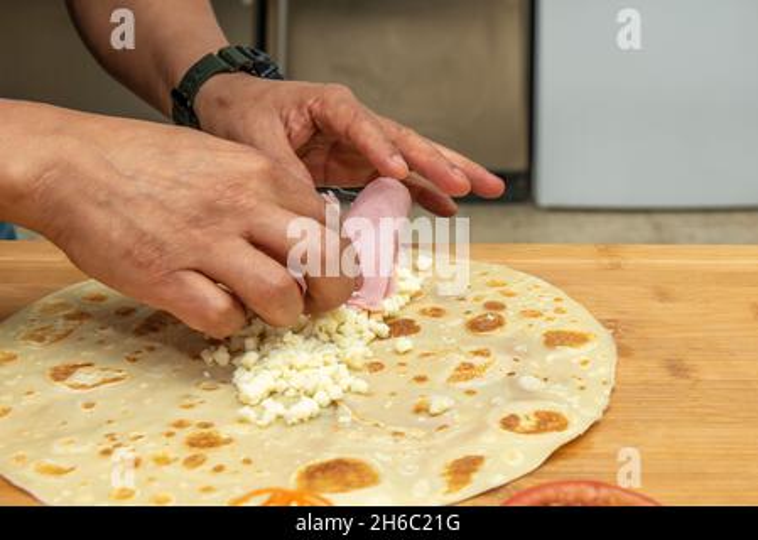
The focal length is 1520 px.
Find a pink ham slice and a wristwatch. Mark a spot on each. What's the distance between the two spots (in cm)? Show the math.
Pink ham slice: pixel (377, 237), depth ≈ 79.0 cm
Wristwatch: pixel (215, 68), depth ≈ 86.4 cm
Gap across the image ≈ 13.4 cm
Depth gap = 86.4 - 79.0 = 7.4 cm
Distance = √(gap across the image² + depth gap²) = √(13.4² + 7.4²) = 15.3 cm
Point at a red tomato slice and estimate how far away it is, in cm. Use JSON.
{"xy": [578, 495], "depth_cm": 63.1}
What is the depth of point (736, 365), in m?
0.75
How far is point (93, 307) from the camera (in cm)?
81.0
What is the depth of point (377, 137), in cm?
79.6
